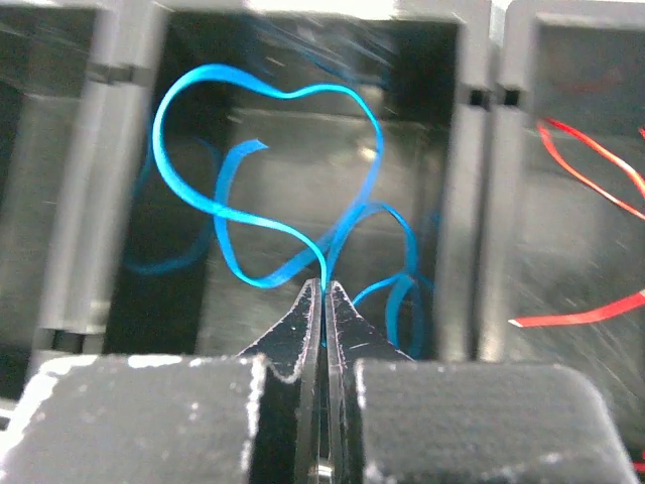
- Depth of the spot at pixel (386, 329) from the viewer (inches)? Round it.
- About 7 in
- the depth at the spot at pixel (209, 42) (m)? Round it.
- About 0.14 m
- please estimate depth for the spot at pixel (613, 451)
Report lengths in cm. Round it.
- About 3 cm
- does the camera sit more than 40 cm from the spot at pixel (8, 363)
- No
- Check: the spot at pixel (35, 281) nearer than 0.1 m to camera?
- No
